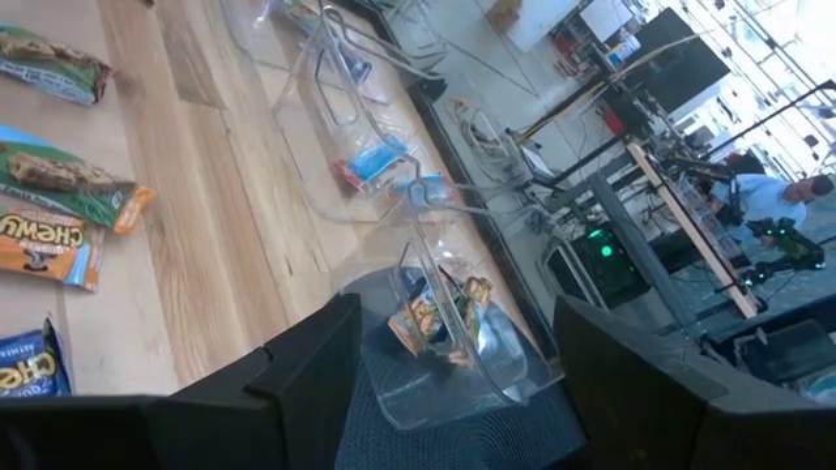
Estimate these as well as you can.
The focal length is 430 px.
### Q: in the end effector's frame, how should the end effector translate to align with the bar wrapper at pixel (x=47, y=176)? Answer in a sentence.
Centering the claw on the bar wrapper at pixel (x=47, y=176) means moving it 21.1 cm left and 0.8 cm up.

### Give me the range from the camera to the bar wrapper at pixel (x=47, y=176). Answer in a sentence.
From the lens, the bar wrapper at pixel (x=47, y=176) is about 22.6 cm away.

